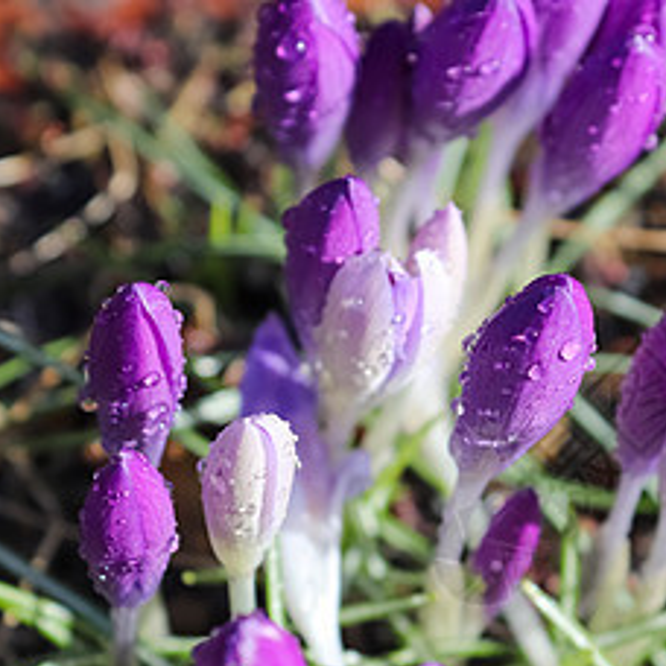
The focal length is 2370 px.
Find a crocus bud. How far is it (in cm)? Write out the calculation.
Position in the image: (521, 375)
Edge pixels: (465, 474), (573, 278)
Apparent span = sqrt((573 - 465)^2 + (474 - 278)^2) = 224 px
Actual span: about 3.3 cm
Depth = focal length * actual span / apparent span = 2370 * 3.3 / 224 = 34.9 cm
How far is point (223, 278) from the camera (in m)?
0.512
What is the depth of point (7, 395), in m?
0.499
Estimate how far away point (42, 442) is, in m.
0.467
